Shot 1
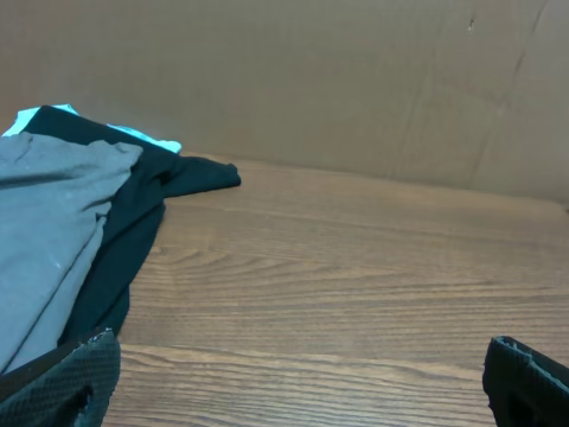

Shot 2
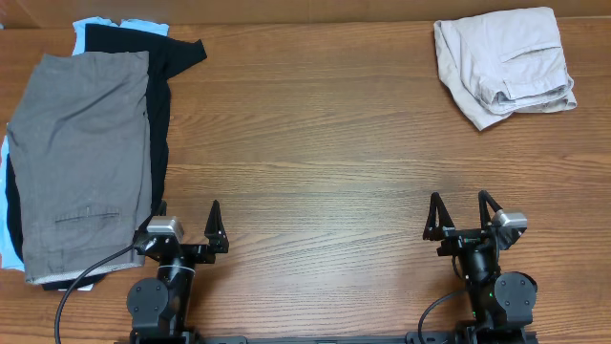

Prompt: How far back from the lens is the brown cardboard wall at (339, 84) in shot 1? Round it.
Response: 56 cm

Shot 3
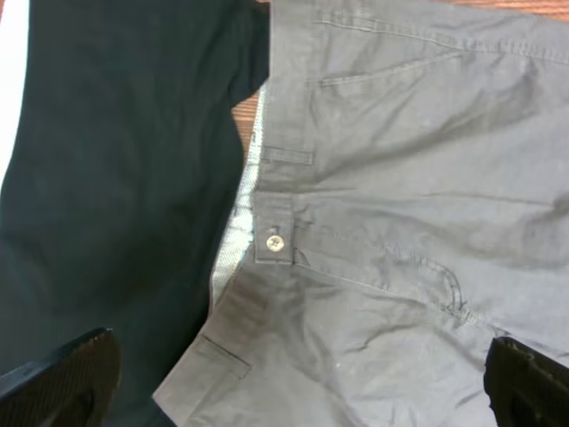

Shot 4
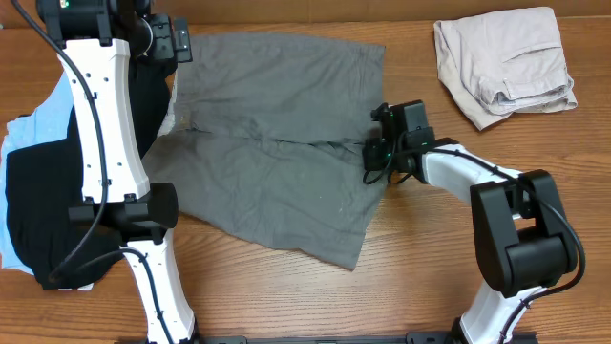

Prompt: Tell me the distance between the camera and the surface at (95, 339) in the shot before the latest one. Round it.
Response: 9 cm

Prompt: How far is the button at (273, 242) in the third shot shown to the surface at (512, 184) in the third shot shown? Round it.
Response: 24 cm

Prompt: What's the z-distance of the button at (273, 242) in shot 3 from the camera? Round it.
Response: 37 cm

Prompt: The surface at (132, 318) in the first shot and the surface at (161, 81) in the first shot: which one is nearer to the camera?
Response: The surface at (132, 318) in the first shot

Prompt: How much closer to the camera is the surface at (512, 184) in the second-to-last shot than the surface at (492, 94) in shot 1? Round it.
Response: 21 cm

